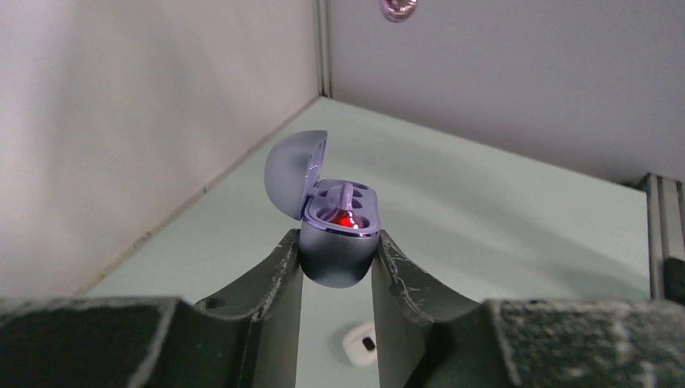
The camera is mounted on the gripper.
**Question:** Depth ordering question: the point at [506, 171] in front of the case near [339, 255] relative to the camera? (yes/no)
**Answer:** No

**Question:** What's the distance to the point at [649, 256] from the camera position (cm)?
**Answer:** 53.5

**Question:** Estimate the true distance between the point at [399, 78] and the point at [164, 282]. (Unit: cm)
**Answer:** 63.1

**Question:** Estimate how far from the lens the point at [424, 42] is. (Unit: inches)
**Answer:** 28.4

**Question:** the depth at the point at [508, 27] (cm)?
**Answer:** 63.0

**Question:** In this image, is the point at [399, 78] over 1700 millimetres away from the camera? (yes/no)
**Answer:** No

